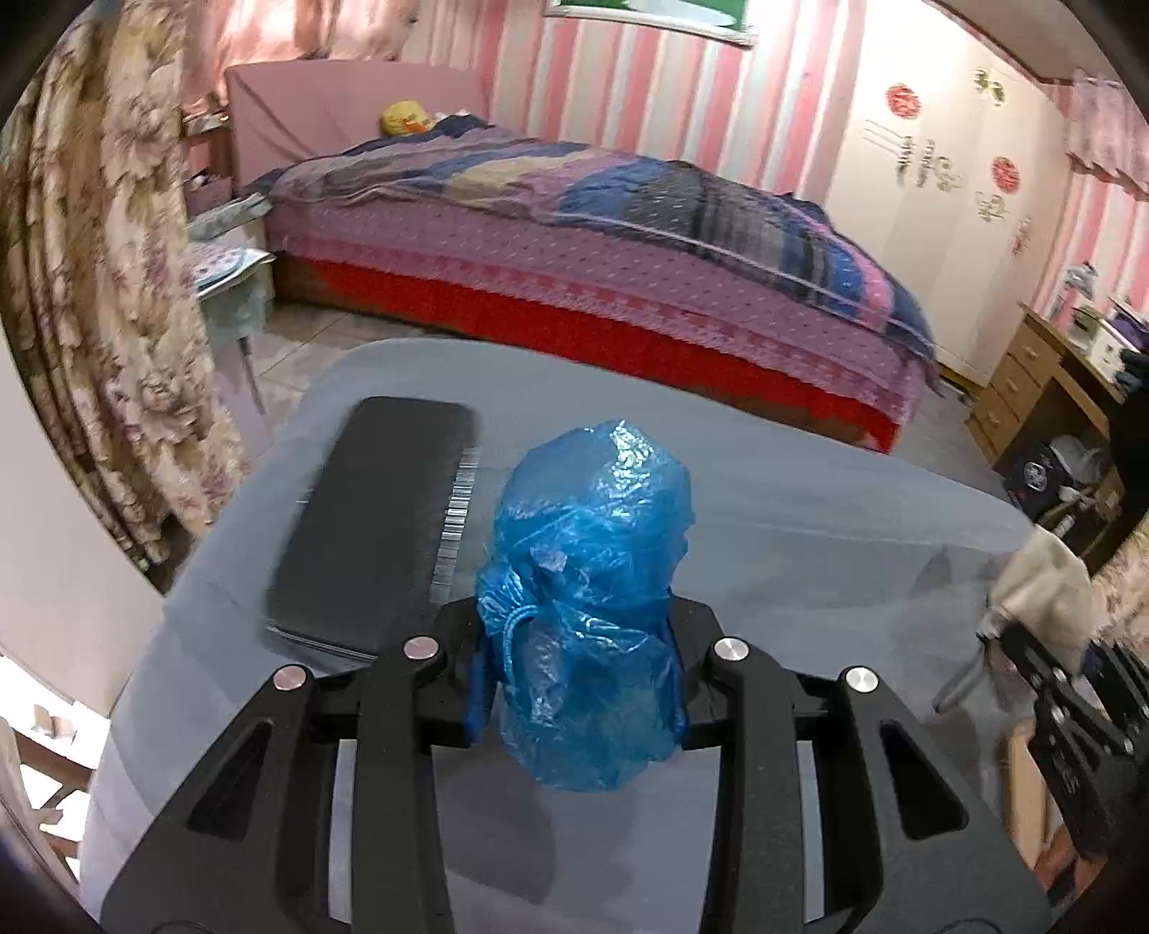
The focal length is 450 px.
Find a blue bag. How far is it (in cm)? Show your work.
Location: (592, 520)
Opposite edges: (477, 601), (668, 608)
Span in pixels = √((668 - 477)² + (608 - 601)²) = 191 px
Real span ≈ 4.0 cm
Depth = focal length · real span / span in pixels = 450 · 4.0 / 191 = 9.4 cm
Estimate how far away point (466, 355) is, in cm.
30.8
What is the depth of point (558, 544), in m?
0.09
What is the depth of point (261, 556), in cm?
18.0
